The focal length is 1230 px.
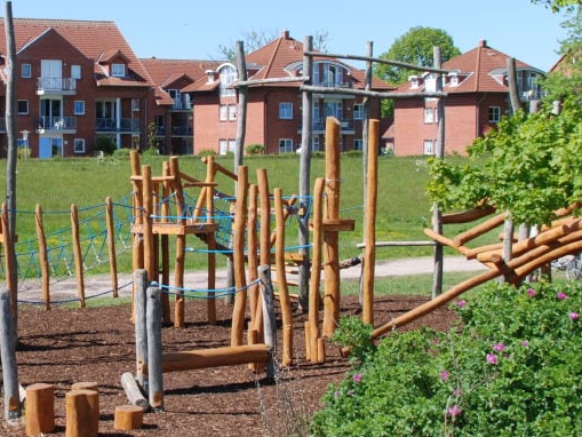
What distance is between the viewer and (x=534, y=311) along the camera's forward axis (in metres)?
9.13

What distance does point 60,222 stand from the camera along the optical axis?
37.2 m

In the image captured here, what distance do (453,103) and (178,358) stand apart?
67.2 m

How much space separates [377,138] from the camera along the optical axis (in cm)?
1411

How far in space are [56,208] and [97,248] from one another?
444 inches

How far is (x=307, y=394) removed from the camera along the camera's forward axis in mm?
11804

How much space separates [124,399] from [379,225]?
24.6 m

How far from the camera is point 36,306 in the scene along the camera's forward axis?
750 inches

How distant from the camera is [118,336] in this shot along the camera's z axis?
15.5m

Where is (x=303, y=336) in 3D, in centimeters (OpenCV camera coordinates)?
(14, 144, 1519)

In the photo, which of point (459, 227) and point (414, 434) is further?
point (459, 227)

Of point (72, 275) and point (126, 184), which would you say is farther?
point (126, 184)

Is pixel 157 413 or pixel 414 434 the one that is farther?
pixel 157 413

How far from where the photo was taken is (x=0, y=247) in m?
15.6

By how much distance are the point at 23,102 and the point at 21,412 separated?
2476 inches

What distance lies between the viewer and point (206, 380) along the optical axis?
1269 centimetres

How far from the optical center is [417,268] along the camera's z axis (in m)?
27.5

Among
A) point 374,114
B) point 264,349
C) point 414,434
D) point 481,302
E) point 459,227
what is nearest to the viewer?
point 414,434

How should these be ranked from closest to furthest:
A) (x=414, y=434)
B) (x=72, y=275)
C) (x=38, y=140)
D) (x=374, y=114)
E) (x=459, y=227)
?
1. (x=414, y=434)
2. (x=374, y=114)
3. (x=72, y=275)
4. (x=459, y=227)
5. (x=38, y=140)

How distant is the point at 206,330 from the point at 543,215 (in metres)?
5.08

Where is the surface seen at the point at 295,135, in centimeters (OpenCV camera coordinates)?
(24, -500, 7457)

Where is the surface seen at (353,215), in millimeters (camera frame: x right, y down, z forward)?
(1998, -101, 40449)

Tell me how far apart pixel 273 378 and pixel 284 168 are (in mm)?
38560
